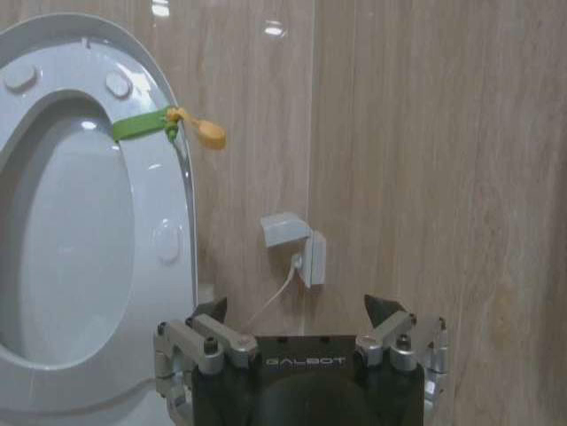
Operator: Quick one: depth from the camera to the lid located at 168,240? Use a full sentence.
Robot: The lid located at 168,240 is at a depth of 38.4 centimetres.
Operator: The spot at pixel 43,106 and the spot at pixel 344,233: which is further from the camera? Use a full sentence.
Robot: For the spot at pixel 43,106 versus the spot at pixel 344,233, the deeper object is the spot at pixel 344,233.
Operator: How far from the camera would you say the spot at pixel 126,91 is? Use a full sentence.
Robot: The camera sees the spot at pixel 126,91 at a depth of 43.9 centimetres.
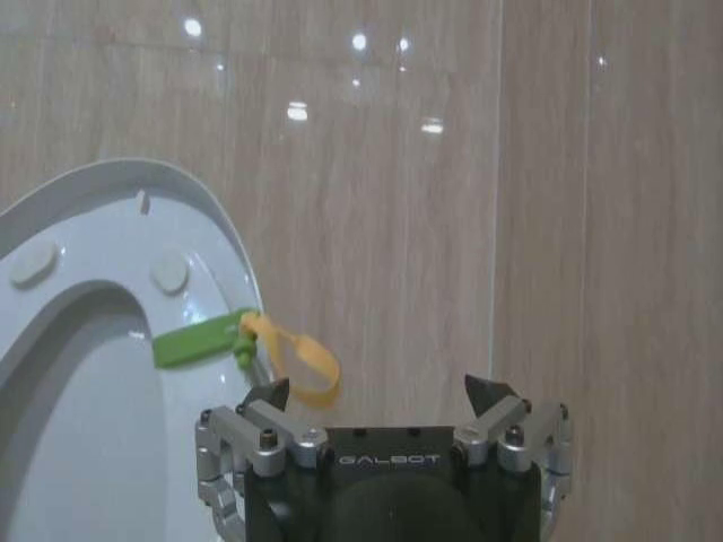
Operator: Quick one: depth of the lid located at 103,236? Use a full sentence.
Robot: The lid located at 103,236 is at a depth of 35.6 centimetres.
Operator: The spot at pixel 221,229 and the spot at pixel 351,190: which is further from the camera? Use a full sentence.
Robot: For the spot at pixel 221,229 versus the spot at pixel 351,190, the deeper object is the spot at pixel 351,190.
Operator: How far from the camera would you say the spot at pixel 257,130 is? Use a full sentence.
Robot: The camera sees the spot at pixel 257,130 at a depth of 63.3 centimetres.
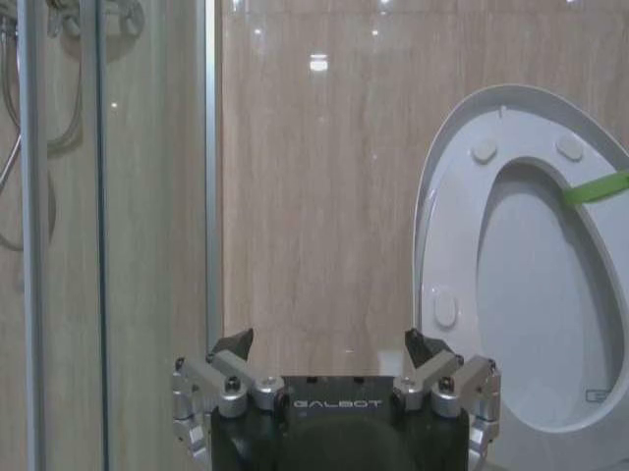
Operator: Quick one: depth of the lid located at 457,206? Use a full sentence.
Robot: The lid located at 457,206 is at a depth of 49.0 centimetres.
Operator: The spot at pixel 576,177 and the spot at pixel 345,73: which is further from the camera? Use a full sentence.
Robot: For the spot at pixel 576,177 versus the spot at pixel 345,73, the deeper object is the spot at pixel 345,73.
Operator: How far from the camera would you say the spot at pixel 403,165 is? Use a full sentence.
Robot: The camera sees the spot at pixel 403,165 at a depth of 77.0 centimetres.
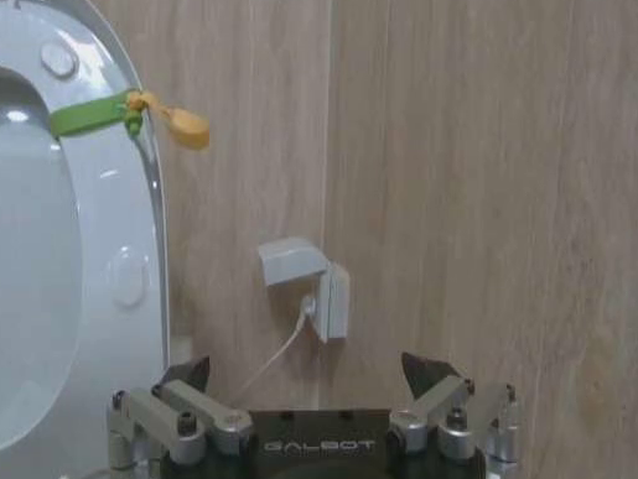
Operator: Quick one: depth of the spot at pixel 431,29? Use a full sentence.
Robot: The spot at pixel 431,29 is at a depth of 50.2 centimetres.
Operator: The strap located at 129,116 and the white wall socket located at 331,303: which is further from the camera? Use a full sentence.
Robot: For the strap located at 129,116 versus the white wall socket located at 331,303, the deeper object is the white wall socket.
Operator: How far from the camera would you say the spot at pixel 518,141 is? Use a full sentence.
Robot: The camera sees the spot at pixel 518,141 at a depth of 37.0 centimetres.
